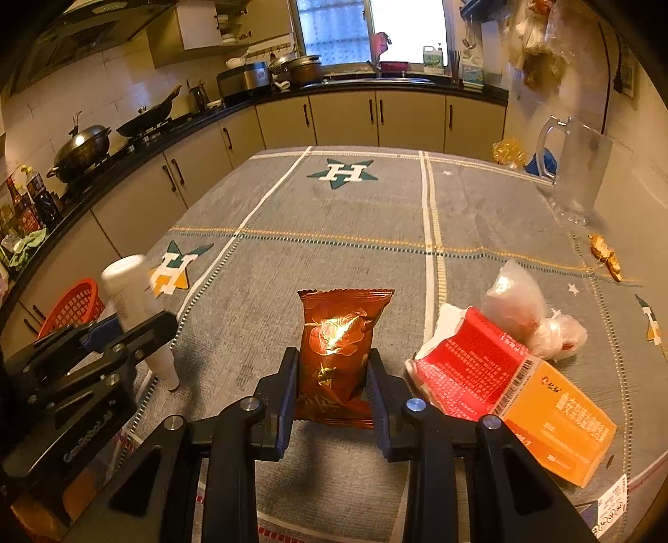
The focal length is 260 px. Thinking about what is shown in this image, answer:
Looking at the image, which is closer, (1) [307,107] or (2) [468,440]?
(2) [468,440]

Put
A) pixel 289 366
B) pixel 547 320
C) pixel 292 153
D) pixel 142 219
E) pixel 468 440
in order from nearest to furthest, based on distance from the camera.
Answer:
pixel 468 440 → pixel 289 366 → pixel 547 320 → pixel 292 153 → pixel 142 219

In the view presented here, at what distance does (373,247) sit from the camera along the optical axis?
23.5 cm

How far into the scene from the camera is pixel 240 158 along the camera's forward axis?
1241 mm

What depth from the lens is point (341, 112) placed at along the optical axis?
1.159 m

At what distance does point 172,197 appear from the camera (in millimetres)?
875

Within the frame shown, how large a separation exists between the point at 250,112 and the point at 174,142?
61.1cm

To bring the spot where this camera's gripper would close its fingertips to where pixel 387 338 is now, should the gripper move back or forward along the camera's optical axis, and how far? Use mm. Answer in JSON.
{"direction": "forward", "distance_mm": 42}

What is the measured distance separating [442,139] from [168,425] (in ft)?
4.865

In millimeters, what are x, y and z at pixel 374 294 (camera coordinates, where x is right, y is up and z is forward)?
(21, -3, 117)

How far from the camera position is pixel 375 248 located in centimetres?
23.2

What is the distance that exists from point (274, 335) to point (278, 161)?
0.358 m

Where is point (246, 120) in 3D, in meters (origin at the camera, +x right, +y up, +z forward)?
(-0.479, 0.968, 1.185)

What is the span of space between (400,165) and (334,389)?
364 mm

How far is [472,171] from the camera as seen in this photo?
0.334 meters

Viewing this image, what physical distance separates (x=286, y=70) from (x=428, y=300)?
1933 millimetres

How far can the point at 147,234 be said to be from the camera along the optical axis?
2.595ft

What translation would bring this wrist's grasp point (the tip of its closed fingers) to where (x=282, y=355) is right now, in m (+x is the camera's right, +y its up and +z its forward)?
(-0.034, -0.010, 0.043)

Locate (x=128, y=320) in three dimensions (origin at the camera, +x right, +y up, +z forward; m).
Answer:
(-0.119, -0.019, 0.117)

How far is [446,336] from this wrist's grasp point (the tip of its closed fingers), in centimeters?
7.6

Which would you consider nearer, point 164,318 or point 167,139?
point 164,318

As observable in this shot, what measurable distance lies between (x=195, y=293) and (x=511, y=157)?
2.899 feet

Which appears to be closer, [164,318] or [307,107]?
[164,318]

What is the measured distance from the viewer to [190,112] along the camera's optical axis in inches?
49.43

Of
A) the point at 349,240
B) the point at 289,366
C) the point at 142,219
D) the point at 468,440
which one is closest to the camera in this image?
the point at 468,440

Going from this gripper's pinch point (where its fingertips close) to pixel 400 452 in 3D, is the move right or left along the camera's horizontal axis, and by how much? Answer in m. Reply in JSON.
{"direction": "right", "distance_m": 0.020}

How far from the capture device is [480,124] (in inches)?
37.44
